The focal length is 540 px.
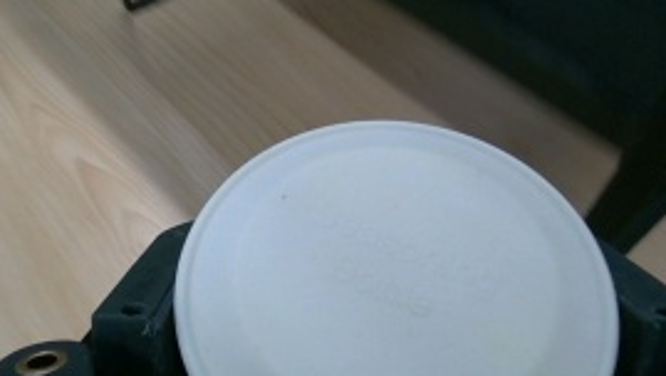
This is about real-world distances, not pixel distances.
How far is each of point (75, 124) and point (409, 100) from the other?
285 mm

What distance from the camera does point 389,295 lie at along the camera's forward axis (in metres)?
0.073

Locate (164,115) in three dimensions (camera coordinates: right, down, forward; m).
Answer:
(-0.143, -0.062, 0.460)

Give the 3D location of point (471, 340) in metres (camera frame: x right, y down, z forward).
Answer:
(0.018, 0.020, 0.069)

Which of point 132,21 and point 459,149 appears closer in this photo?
point 459,149

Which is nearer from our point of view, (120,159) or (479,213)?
(479,213)

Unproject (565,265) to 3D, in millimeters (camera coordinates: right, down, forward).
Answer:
(33, 11, 77)

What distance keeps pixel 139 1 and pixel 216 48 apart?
11.2 centimetres

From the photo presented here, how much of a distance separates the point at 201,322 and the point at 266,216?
1.9cm

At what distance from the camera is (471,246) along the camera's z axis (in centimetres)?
7.8

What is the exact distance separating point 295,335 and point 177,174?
36.9 centimetres

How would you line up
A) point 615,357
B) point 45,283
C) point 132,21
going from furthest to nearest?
point 132,21
point 45,283
point 615,357

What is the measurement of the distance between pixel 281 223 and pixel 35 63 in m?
0.508

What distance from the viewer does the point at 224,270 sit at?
76mm

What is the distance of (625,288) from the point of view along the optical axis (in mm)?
78

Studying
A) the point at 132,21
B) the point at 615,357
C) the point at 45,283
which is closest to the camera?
the point at 615,357

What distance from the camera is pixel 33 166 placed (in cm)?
41.8

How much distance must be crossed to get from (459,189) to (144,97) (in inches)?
17.15

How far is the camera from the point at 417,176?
0.086 meters

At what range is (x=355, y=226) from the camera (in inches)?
3.15

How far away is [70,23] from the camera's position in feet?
1.756

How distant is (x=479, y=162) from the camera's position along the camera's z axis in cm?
8.9

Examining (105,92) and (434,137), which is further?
(105,92)
